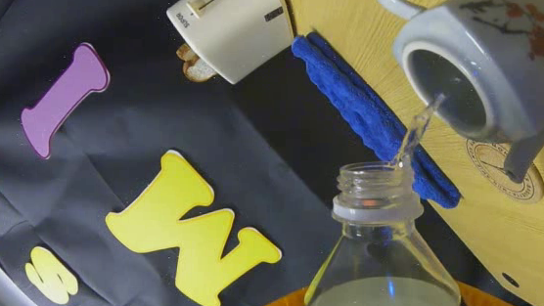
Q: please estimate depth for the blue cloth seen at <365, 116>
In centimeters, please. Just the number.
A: 39.9
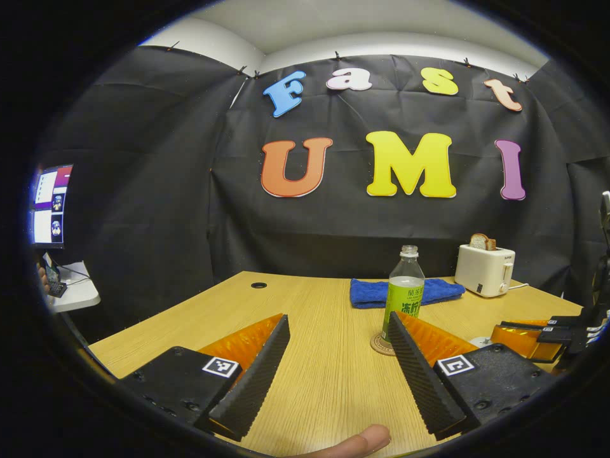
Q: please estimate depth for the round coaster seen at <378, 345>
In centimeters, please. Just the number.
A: 26.9
